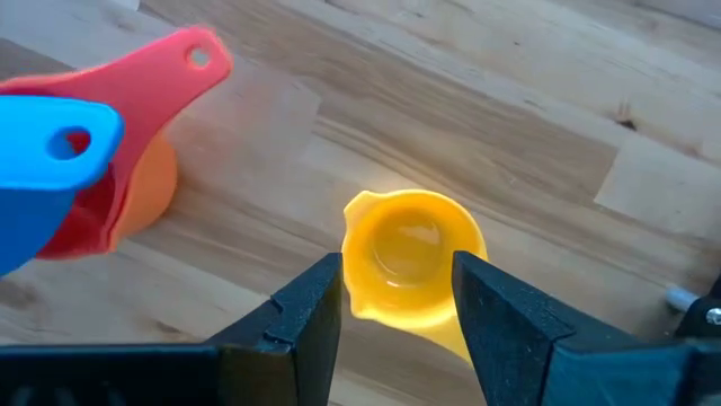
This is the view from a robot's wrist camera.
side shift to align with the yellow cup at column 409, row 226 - 14mm to the right
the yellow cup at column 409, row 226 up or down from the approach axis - down
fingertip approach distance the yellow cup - 102mm
